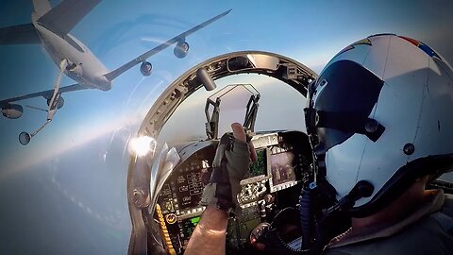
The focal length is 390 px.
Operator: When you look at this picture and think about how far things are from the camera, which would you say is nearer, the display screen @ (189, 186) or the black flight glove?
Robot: The black flight glove
